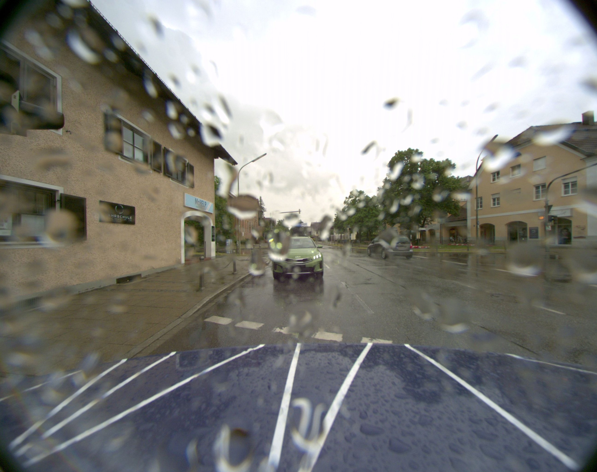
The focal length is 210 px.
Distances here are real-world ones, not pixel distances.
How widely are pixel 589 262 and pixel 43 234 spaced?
112ft

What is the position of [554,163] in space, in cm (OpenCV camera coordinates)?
(2494, -737, 2053)

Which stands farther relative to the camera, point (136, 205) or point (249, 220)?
point (249, 220)

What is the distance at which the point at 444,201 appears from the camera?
1036 inches

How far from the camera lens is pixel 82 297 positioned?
5.48 m

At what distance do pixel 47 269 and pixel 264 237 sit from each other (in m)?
70.2

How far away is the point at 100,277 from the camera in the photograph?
5.98 metres

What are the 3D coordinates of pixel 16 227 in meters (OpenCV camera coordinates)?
(-5.91, -0.23, 4.38)

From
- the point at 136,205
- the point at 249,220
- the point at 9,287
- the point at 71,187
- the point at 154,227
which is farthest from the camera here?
the point at 249,220

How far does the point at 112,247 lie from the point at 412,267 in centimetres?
1256

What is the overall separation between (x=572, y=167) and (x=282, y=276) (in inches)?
1160

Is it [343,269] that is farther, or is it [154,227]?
[343,269]

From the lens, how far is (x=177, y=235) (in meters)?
9.57

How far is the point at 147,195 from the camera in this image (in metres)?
7.81

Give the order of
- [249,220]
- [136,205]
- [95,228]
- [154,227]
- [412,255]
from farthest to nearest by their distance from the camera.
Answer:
[249,220] > [412,255] > [154,227] > [136,205] > [95,228]

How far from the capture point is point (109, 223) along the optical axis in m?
6.32

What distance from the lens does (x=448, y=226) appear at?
3537 centimetres

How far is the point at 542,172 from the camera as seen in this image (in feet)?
70.6

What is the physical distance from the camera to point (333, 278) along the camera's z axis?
7.92 meters

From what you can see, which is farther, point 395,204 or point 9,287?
point 395,204

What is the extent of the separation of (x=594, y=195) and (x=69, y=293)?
3374 centimetres

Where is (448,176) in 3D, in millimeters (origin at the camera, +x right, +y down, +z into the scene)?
(20040, -8314, 28225)

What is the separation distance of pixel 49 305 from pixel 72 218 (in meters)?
2.09
